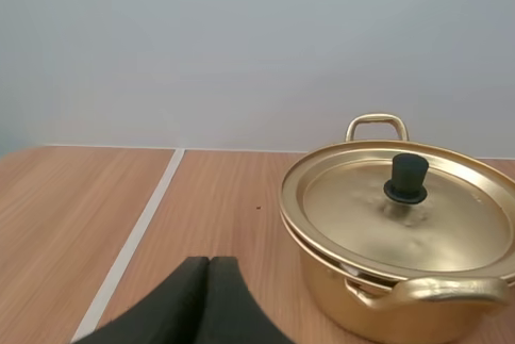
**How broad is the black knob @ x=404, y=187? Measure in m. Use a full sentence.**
The real-world width of the black knob @ x=404, y=187 is close to 0.020 m.

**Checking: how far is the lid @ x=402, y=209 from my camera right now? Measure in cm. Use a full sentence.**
The lid @ x=402, y=209 sits 26.6 cm from the camera.

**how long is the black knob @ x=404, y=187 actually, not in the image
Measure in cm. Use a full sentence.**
The actual length of the black knob @ x=404, y=187 is close to 3.3 cm.

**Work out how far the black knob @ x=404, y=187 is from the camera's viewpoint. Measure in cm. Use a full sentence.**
The camera is separated from the black knob @ x=404, y=187 by 26.9 cm.

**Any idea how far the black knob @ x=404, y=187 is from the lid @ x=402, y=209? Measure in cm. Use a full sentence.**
The 3D distance between the black knob @ x=404, y=187 and the lid @ x=402, y=209 comes to 1.4 cm.

